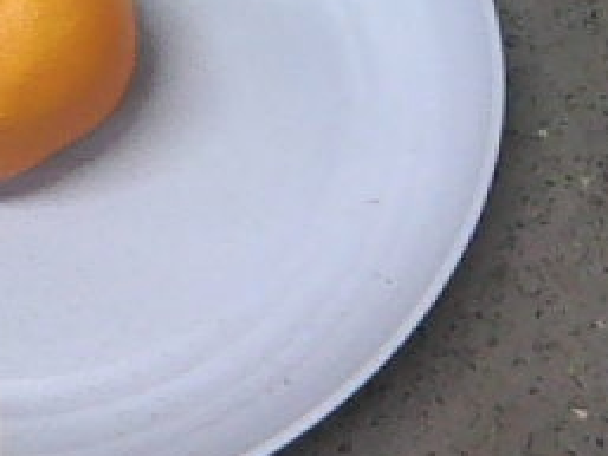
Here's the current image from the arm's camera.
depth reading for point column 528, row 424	0.271 metres.
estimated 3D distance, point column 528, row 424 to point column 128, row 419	0.090 metres.
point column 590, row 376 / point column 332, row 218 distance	0.071 metres.
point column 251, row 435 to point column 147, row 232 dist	0.067 metres.
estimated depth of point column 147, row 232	0.288 metres.
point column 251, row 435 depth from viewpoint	0.242 metres.
